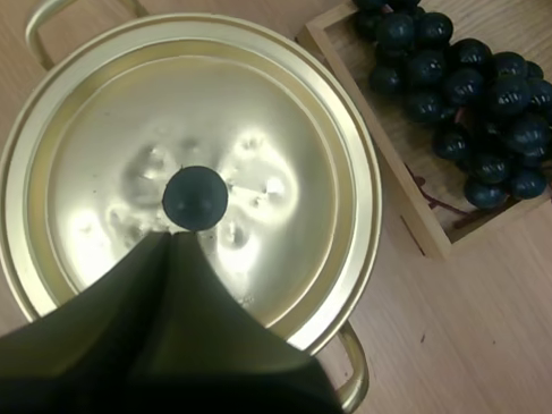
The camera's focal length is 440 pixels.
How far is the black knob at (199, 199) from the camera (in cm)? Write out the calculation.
Physical span ≈ 2.5 cm
Endpoints: (168, 183), (224, 212)
Span in the image = √((224 − 168)² + (212 − 183)²) = 63 px
Depth = focal length × physical span ÷ span in the image = 440 × 2.5 ÷ 63 = 17.5 cm
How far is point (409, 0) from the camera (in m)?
0.248
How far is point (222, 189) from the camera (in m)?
0.172
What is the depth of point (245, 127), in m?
0.202
